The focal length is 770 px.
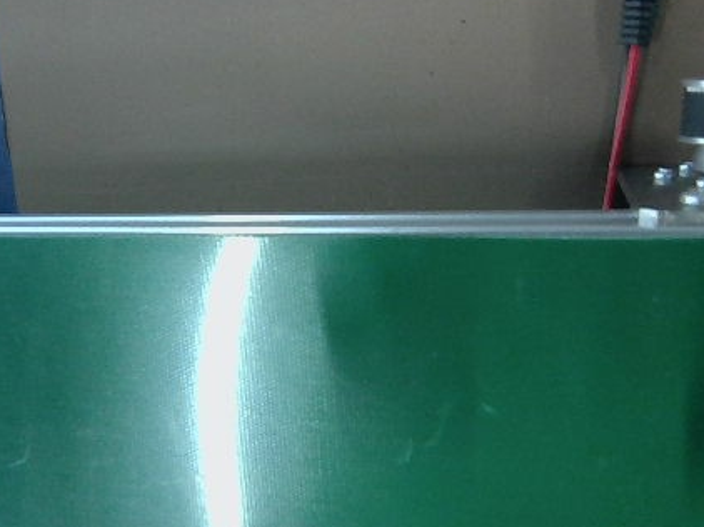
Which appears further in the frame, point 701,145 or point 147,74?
point 147,74

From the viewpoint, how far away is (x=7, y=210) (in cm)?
27.1

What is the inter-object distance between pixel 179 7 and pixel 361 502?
159 mm

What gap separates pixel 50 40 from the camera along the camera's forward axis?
0.828ft

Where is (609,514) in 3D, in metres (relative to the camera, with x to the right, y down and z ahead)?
(0.057, 0.056, 0.174)

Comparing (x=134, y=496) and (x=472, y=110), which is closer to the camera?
(x=134, y=496)

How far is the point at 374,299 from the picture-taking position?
175 millimetres

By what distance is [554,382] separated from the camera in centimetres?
17.0

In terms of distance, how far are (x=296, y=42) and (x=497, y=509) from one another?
0.145 metres

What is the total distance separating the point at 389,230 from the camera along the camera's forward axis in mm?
170

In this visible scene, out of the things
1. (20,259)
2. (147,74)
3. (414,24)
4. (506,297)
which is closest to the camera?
(506,297)

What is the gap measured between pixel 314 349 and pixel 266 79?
0.098m

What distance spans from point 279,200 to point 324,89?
3.8cm

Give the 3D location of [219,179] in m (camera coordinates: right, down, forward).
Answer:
(-0.043, -0.028, 0.250)

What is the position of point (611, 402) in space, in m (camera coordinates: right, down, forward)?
(0.056, 0.030, 0.168)

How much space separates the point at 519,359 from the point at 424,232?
3.5 cm

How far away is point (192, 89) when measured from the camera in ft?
0.804

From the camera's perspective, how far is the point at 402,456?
18.2cm

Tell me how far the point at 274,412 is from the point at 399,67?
0.108 m

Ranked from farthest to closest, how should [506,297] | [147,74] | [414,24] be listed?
[147,74] → [414,24] → [506,297]

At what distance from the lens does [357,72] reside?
232mm

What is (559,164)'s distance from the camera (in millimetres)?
225

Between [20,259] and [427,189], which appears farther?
[427,189]
